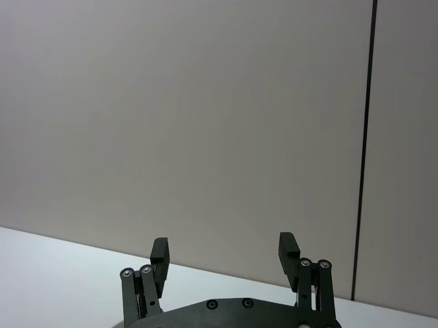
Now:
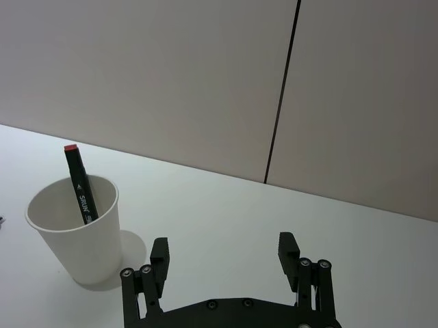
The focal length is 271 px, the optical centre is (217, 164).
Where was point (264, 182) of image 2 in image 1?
[352, 298]
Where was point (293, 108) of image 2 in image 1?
[379, 208]
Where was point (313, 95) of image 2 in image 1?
[401, 192]
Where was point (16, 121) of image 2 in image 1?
[76, 235]
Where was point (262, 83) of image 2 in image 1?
[336, 184]
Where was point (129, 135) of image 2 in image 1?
[187, 246]
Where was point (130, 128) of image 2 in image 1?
[188, 238]
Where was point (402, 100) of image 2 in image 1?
out of view
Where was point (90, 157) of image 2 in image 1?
hidden
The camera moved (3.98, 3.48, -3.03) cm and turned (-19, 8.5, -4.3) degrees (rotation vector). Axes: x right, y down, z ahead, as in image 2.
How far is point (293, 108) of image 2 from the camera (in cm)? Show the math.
Match in image 1: (379, 208)
Lens distortion: small
With the camera's turn undone = (379, 208) rotated by (19, -8.5, 4.3) degrees = (328, 127)
Disparity in x = 328 - 293 = 35 px
Pixels from centre = 328 - 217 = 111 px
Depth = (focal length * move right - pixels from centre * move ahead) / disparity = (271 * 3.98 - 111 * (-3.03)) / 35 = (1078.58 - (-336.33)) / 35 = 1414.91 / 35 = 40.4 cm
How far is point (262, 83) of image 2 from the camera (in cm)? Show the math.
Match in image 1: (336, 184)
Lens distortion: small
With the camera's turn undone = (336, 184) rotated by (19, -8.5, 4.3) degrees = (294, 101)
Disparity in x = 294 - 262 = 32 px
Pixels from centre = 294 - 217 = 77 px
Depth = (focal length * move right - pixels from centre * move ahead) / disparity = (271 * 3.98 - 77 * (-3.03)) / 32 = (1078.58 - (-233.31)) / 32 = 1311.89 / 32 = 41.0 cm
